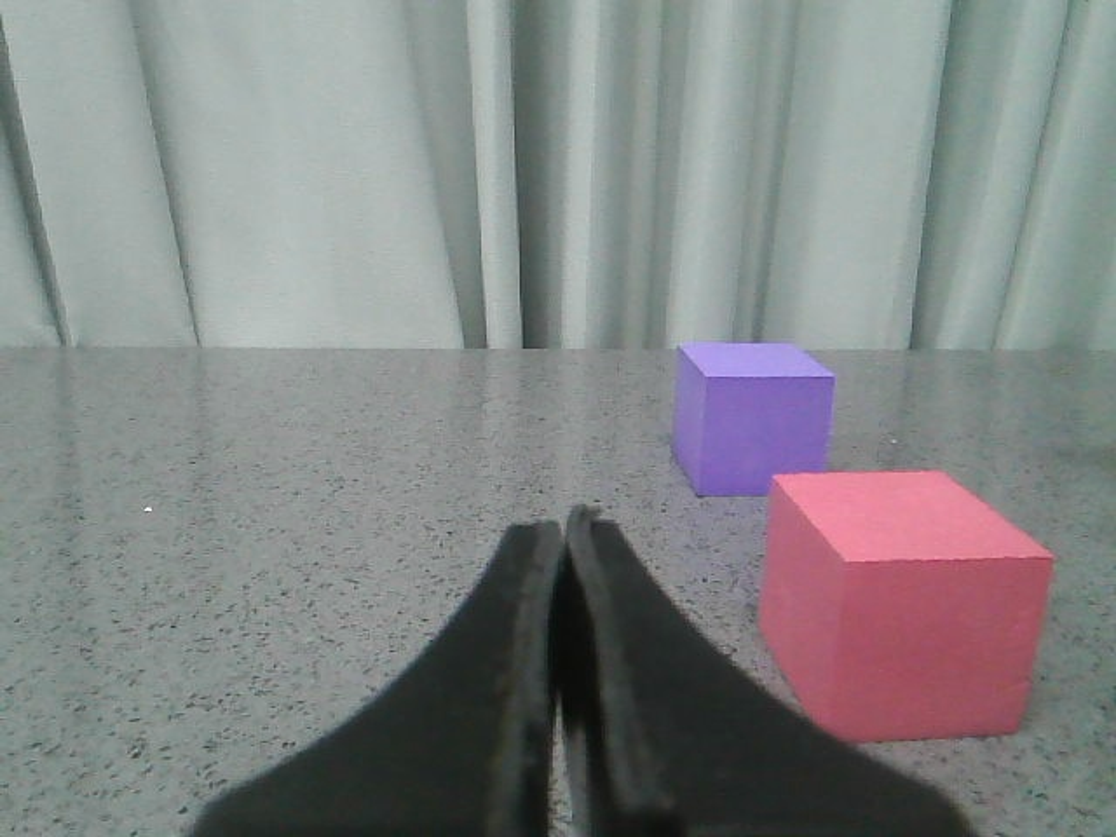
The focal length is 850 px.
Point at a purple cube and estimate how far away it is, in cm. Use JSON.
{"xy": [750, 417], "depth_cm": 39.8}
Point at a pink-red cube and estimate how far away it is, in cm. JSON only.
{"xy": [907, 602], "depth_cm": 23.6}
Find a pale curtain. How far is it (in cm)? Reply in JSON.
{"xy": [525, 166], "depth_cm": 64.7}
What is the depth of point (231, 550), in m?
0.351
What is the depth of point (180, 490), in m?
0.405
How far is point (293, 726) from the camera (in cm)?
25.1
